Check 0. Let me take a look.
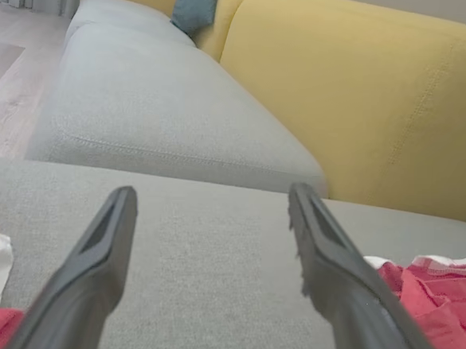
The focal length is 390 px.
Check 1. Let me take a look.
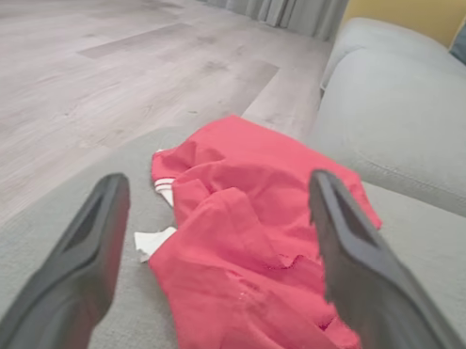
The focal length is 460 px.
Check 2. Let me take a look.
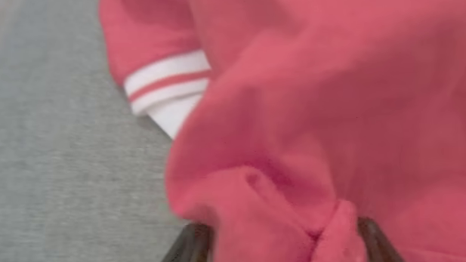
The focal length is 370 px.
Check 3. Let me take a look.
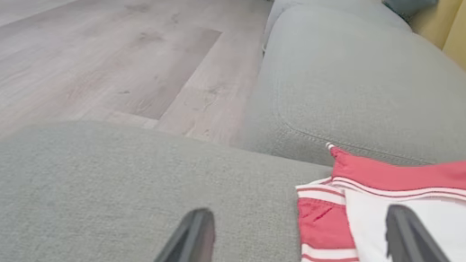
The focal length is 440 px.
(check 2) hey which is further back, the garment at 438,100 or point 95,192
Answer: point 95,192
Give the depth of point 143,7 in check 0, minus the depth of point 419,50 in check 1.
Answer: 42.0 centimetres
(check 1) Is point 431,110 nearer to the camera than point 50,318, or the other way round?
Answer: point 50,318
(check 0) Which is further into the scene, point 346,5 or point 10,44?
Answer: point 10,44
